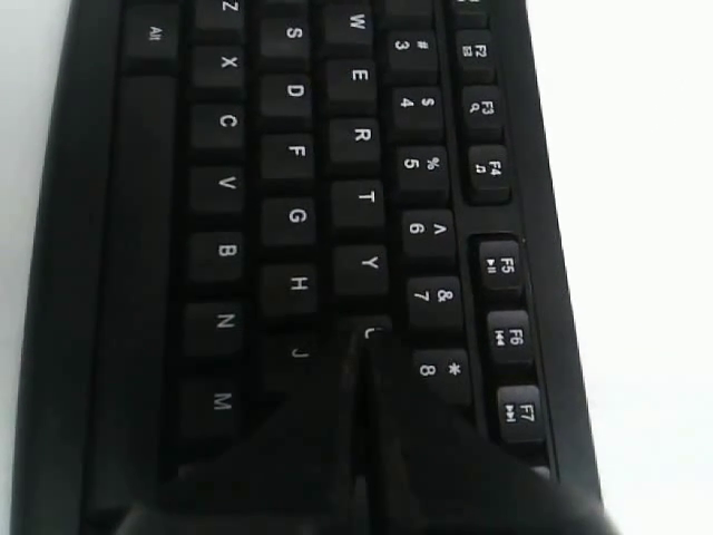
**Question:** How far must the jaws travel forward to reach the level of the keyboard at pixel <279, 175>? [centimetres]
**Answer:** I'd say 4.8 centimetres.

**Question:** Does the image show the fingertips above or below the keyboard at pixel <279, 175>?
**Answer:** The fingertips appear below the keyboard at pixel <279, 175> in the image.

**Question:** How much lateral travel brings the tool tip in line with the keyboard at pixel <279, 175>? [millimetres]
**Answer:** 22 millimetres left to line up with the keyboard at pixel <279, 175>.

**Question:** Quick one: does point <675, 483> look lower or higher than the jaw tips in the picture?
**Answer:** Point <675, 483> is lower in the picture.

